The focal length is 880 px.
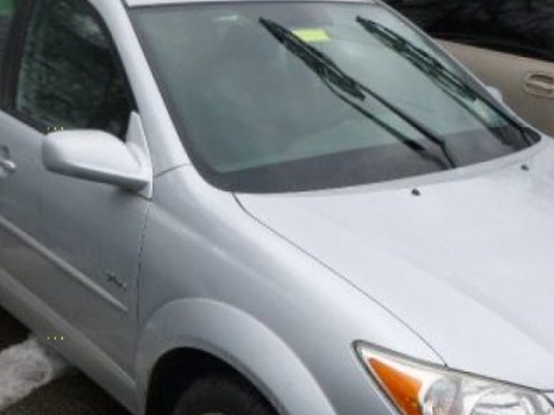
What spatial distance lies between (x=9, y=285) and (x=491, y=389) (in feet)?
7.13

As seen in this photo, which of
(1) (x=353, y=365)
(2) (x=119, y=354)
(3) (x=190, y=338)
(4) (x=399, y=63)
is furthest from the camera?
(4) (x=399, y=63)

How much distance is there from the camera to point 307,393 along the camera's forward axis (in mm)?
2018

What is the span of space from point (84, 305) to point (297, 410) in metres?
1.14

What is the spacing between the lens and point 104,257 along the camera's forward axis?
276 cm

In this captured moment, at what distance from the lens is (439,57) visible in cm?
354

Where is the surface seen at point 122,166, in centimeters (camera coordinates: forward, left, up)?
(258, 44, 11)

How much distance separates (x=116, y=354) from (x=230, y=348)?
0.73m

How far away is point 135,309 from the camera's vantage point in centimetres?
263

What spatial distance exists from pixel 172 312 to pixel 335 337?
0.60 metres

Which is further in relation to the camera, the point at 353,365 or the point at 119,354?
the point at 119,354

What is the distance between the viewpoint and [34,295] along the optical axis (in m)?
3.28

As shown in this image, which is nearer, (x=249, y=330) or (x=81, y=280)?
(x=249, y=330)

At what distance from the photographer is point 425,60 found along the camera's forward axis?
3.45m

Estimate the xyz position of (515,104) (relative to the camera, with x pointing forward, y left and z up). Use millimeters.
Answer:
(4756, -1288, 558)

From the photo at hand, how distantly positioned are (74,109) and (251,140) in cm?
71

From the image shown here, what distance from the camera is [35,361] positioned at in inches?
150

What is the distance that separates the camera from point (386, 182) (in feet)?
8.70

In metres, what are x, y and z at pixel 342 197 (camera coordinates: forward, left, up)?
(2.51, -0.19, 0.03)

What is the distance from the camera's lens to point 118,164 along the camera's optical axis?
258 cm

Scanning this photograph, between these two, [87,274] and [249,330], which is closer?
[249,330]

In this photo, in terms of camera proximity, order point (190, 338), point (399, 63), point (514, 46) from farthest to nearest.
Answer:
point (514, 46), point (399, 63), point (190, 338)

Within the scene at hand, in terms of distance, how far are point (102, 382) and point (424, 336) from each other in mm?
1388
